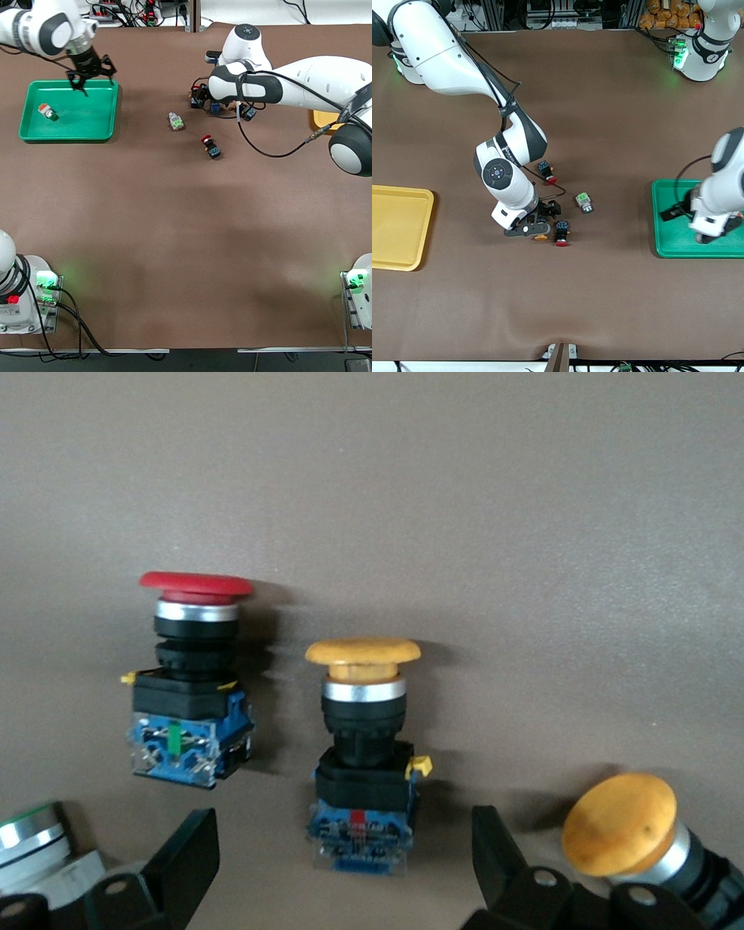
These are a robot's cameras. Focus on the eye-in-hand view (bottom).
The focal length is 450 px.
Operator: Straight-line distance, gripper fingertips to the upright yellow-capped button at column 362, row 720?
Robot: It measures 4.4 cm.
